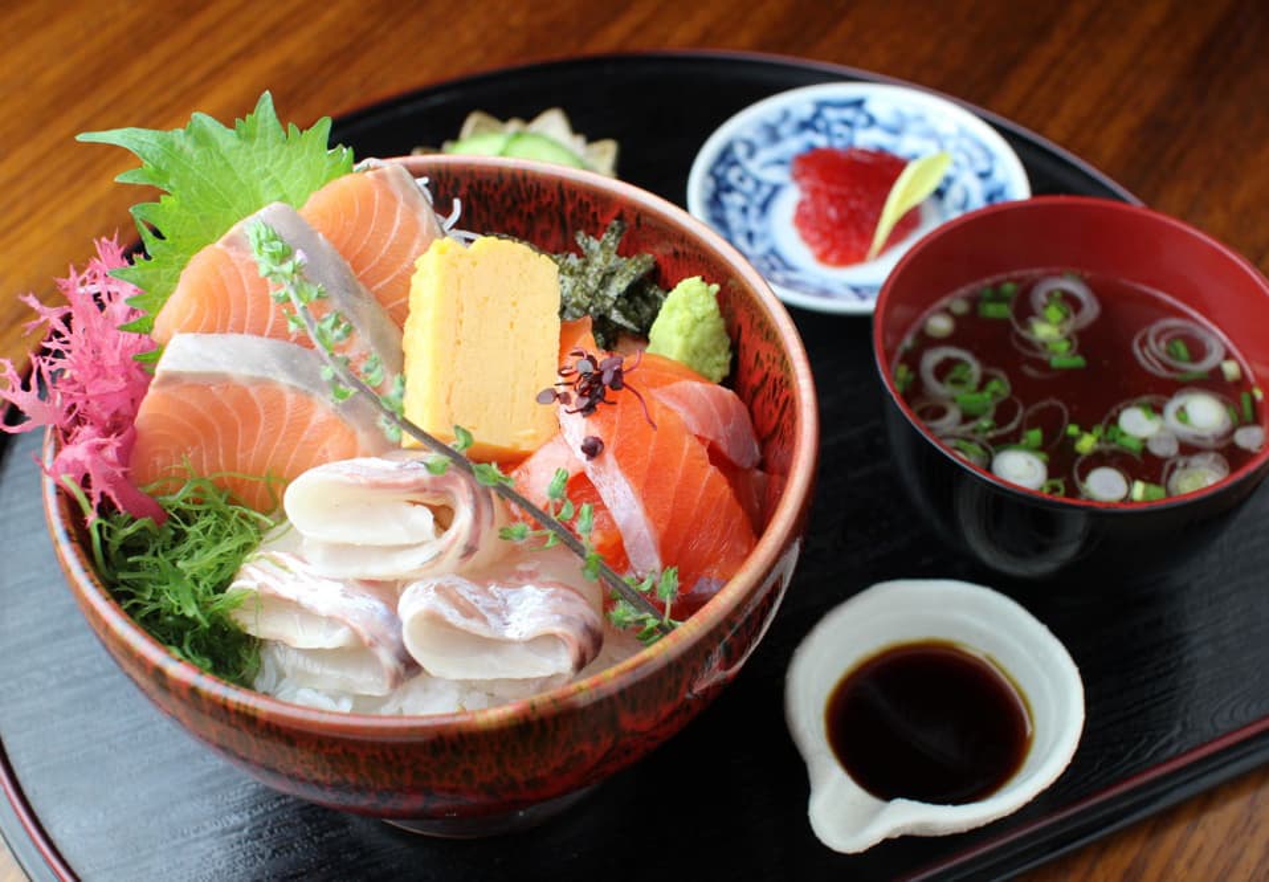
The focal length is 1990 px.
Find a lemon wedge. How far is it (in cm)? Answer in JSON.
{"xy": [908, 194], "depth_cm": 58.2}
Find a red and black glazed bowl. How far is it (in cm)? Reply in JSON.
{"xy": [563, 718], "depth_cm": 37.3}
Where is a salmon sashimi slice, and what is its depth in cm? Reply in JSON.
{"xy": [245, 416], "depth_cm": 41.5}
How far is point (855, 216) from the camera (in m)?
0.59
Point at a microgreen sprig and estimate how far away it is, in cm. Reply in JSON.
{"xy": [394, 416], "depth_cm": 37.8}
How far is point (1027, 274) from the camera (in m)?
0.54
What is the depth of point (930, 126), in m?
0.61
